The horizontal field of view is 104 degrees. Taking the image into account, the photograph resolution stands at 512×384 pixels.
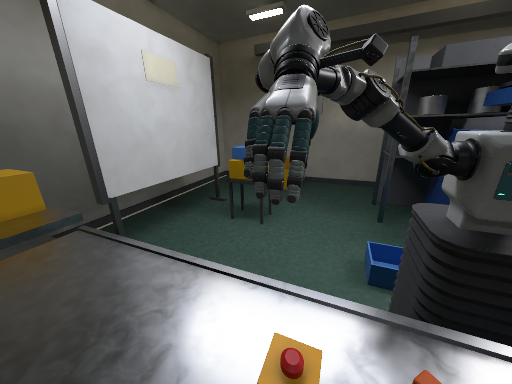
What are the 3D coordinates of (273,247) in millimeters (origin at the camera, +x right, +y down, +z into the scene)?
(209, 662, 2394)

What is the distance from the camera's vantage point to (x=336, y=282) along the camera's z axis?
6.044 feet

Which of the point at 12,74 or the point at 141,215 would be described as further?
the point at 141,215

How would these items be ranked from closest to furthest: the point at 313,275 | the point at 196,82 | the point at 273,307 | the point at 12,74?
the point at 273,307
the point at 313,275
the point at 12,74
the point at 196,82

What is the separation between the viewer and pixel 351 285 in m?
1.80

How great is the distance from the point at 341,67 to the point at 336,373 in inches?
26.73

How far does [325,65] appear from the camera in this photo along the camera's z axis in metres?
0.29

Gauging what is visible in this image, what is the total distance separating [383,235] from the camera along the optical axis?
102.51 inches

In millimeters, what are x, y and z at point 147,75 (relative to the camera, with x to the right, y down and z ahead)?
(-1241, -1332, 2294)

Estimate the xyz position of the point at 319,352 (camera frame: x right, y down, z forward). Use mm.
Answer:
(134, 339, 424)

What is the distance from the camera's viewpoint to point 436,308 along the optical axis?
0.65 meters

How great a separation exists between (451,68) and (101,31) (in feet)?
11.89

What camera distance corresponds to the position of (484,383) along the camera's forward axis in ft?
1.34

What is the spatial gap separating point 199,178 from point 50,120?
2881 mm

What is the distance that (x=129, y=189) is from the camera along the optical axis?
7.376ft

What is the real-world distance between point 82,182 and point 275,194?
137.98 inches

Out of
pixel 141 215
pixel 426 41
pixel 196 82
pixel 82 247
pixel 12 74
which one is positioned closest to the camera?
pixel 82 247

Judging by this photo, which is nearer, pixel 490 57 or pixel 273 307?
pixel 273 307

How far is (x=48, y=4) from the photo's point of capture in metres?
1.50

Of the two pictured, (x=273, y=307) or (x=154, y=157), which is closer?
(x=273, y=307)

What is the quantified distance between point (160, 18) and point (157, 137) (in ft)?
8.79

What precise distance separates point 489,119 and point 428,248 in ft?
7.57

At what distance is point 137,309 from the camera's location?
0.59m
